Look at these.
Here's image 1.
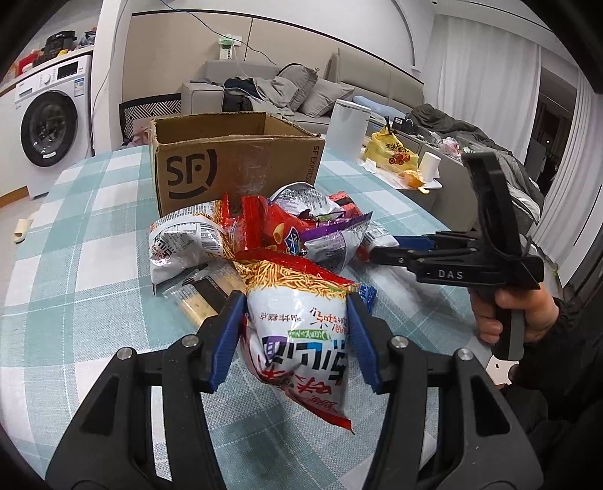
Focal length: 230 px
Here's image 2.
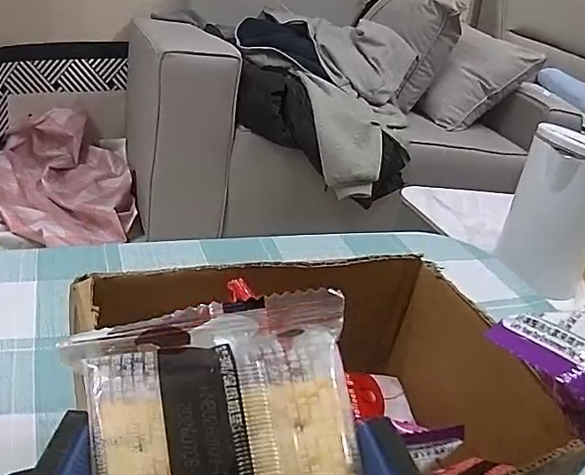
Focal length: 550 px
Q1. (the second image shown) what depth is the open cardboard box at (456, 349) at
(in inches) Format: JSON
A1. {"result_in": 11.5}

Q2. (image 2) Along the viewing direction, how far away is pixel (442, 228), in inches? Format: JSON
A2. {"result_in": 35.9}

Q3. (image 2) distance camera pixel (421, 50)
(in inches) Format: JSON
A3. {"result_in": 60.6}

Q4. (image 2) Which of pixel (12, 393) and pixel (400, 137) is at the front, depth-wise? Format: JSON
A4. {"result": "pixel (12, 393)"}

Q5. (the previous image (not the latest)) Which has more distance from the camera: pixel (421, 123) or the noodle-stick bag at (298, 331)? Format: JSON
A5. {"result": "pixel (421, 123)"}

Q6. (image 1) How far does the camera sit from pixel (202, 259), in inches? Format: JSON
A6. {"result_in": 7.9}

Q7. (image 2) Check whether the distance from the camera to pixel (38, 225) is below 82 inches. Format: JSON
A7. {"result": true}

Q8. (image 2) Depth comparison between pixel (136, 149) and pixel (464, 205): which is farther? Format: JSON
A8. {"result": "pixel (136, 149)"}

